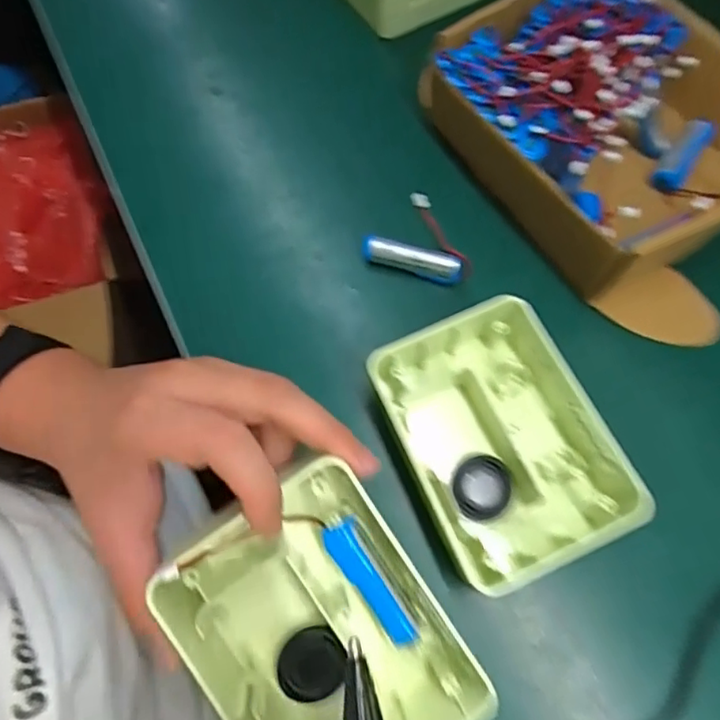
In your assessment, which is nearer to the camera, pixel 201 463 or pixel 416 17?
pixel 201 463

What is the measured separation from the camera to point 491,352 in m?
0.396

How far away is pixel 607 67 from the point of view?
1.186ft

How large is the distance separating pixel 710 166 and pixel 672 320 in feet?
0.474

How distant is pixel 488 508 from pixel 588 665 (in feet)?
0.306

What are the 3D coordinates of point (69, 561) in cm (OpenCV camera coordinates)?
(-17.3, 11.8, 36.2)

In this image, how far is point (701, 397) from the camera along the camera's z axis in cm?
38.2

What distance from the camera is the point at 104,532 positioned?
30.1 centimetres

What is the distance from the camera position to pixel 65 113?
3.080 ft

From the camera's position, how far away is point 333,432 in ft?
0.907

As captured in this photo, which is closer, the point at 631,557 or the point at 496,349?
the point at 631,557

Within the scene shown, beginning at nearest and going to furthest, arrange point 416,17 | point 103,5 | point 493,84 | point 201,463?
point 201,463 → point 493,84 → point 416,17 → point 103,5

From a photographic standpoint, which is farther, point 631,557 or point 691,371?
point 691,371

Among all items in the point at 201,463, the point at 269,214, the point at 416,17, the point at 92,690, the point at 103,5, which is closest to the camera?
the point at 201,463

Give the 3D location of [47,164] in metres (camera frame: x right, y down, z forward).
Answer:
(-0.499, -0.314, 0.903)

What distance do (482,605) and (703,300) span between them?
24.4 cm

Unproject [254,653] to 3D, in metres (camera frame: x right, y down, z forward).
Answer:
(-0.053, 0.147, 0.312)

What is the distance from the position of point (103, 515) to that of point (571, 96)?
36.8 cm

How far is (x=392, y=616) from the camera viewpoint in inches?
12.03

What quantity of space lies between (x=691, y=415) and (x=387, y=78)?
412mm

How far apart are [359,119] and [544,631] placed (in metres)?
0.628

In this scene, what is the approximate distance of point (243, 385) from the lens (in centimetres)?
27.2

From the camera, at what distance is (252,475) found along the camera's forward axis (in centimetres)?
25.8
